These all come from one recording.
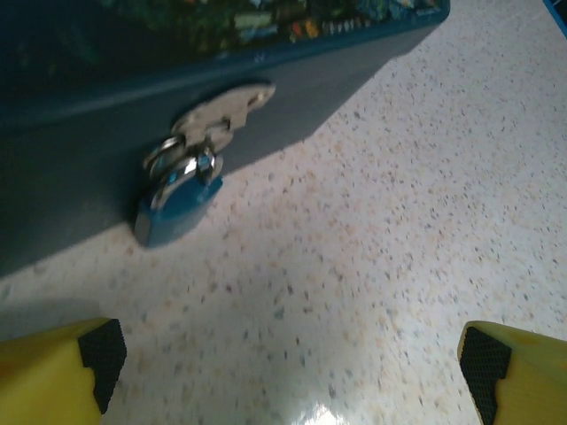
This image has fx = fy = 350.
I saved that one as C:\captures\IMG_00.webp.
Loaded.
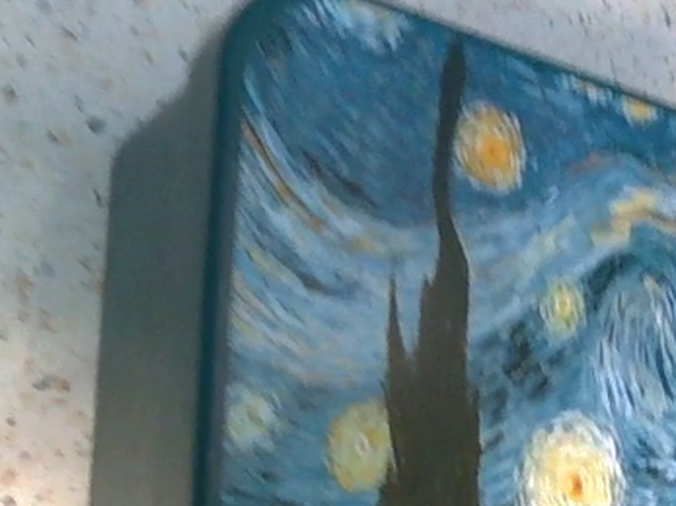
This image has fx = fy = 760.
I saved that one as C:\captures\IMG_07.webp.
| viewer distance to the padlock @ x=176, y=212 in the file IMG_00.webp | 3.7 inches |
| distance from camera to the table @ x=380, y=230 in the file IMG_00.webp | 6.3 inches |
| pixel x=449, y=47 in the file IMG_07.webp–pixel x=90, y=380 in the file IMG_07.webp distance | 3.8 inches |
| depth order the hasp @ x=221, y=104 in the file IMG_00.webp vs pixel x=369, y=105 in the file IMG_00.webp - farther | Pixel x=369, y=105 in the file IMG_00.webp |
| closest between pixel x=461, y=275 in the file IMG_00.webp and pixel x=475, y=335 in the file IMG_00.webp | Pixel x=475, y=335 in the file IMG_00.webp |
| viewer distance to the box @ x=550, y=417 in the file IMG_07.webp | 4.5 inches |
